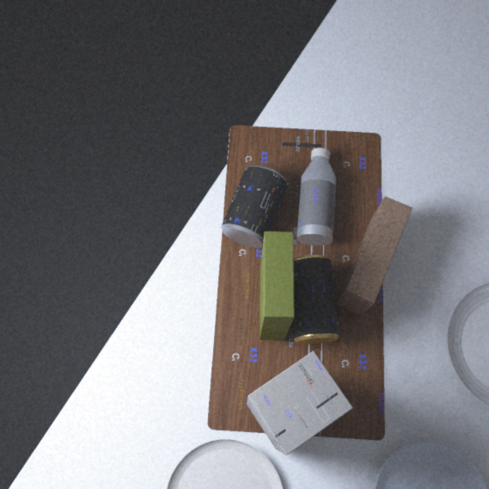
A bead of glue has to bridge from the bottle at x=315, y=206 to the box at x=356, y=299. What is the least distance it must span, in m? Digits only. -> 0.04
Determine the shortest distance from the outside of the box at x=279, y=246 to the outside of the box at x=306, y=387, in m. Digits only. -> 0.05
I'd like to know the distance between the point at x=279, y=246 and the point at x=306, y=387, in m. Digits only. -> 0.18
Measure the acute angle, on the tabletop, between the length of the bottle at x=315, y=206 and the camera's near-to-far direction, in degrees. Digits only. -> 5
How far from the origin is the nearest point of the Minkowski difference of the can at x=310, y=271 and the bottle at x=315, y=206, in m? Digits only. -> 0.03
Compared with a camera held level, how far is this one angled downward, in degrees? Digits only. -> 72
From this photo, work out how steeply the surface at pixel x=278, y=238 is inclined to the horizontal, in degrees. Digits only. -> 0
